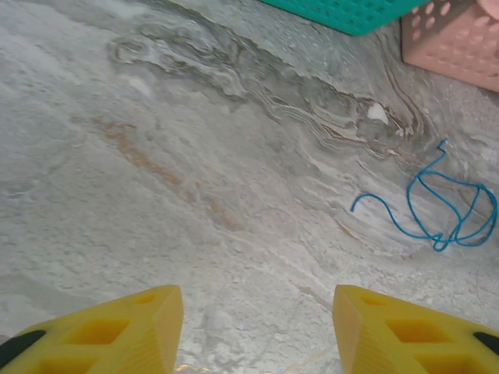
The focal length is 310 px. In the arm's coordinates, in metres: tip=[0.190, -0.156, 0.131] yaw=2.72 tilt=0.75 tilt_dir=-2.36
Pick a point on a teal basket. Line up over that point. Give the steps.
Teal basket: at (355, 17)
Going straight down, the gripper lands at: (201, 281)
Error right in the image ≈ 0.114 m
Error up in the image ≈ 0.209 m
Image right, in the arm's axes = (cos(yaw), sin(yaw)) = (cos(2.72), sin(2.72)) = (-0.912, 0.409)
Image up, in the arm's axes = (-sin(yaw), cos(yaw)) = (-0.409, -0.912)
Move = error right × image right + error up × image up = 0.114 × (-0.912, 0.409) + 0.209 × (-0.409, -0.912) = (-0.189, -0.144) m
Target = tip + move = (0.190, -0.156) + (-0.189, -0.144) = (0.001, -0.300) m
Length of the move = √((-0.189)² + (-0.144)²) = 0.238 m
Lined up before moving (within 0.02 m)? 0.238 ≥ 0.02, so no
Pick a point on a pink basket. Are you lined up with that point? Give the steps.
Pink basket: at (449, 35)
Going straight down, the gripper lands at: (201, 281)
Error right in the image ≈ 0.186 m
Error up in the image ≈ 0.192 m
Image right, in the arm's axes = (cos(yaw), sin(yaw)) = (cos(2.72), sin(2.72)) = (-0.912, 0.409)
Image up, in the arm's axes = (-sin(yaw), cos(yaw)) = (-0.409, -0.912)
Move = error right × image right + error up × image up = 0.186 × (-0.912, 0.409) + 0.192 × (-0.409, -0.912) = (-0.248, -0.099) m
Target = tip + move = (0.190, -0.156) + (-0.248, -0.099) = (-0.058, -0.255) m
Length of the move = √((-0.248)² + (-0.099)²) = 0.267 m
Lined up (within 0.02 m)? 0.267 ≥ 0.02, so no
